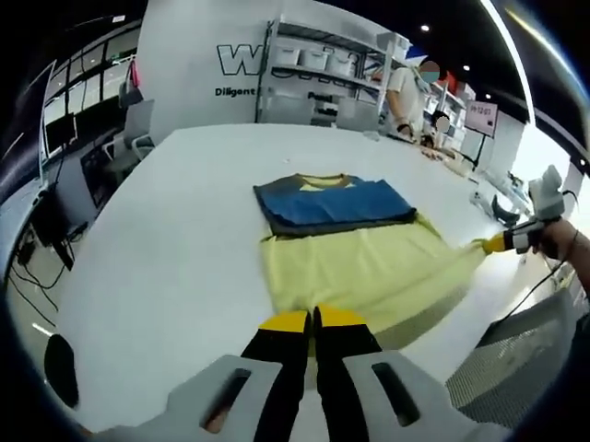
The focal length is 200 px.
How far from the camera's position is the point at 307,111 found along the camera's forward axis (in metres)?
1.787

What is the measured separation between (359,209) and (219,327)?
1.007ft

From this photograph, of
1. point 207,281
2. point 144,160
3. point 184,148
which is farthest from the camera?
point 184,148

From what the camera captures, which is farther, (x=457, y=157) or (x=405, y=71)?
(x=457, y=157)

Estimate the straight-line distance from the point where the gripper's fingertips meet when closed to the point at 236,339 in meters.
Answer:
0.095

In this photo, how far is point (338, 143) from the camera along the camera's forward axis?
0.800m

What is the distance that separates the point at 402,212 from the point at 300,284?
26.5cm

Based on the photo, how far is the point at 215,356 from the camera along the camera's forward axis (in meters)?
0.139

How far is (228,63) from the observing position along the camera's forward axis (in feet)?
5.737

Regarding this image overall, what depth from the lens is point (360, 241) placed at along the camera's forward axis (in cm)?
29.7

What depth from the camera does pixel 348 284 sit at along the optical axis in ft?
0.757

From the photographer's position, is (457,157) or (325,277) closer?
(325,277)

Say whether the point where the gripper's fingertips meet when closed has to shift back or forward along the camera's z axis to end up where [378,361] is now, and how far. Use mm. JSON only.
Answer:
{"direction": "back", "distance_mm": 71}

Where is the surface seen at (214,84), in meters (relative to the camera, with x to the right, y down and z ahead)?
(-1.084, -1.728, 1.862)

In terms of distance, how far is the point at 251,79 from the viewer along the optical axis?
2.009 metres

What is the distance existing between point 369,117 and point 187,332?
264.0 centimetres

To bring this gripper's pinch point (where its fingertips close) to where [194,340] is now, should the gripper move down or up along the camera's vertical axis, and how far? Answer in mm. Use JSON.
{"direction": "down", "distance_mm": 69}

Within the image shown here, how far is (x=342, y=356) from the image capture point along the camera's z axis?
6.2cm

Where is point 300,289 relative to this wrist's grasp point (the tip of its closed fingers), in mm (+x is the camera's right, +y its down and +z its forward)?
(4, 30, 93)

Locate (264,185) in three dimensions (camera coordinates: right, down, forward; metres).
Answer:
(-0.073, -0.072, 0.394)

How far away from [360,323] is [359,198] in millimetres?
343

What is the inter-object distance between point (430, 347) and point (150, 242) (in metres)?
0.406

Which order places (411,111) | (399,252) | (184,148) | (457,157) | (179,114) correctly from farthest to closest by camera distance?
(179,114), (457,157), (411,111), (184,148), (399,252)

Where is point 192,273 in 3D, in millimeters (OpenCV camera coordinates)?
(-134, 65, 211)

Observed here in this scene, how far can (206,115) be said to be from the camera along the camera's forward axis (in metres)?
2.076

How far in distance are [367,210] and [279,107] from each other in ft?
6.045

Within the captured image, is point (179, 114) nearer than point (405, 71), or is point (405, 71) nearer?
point (405, 71)
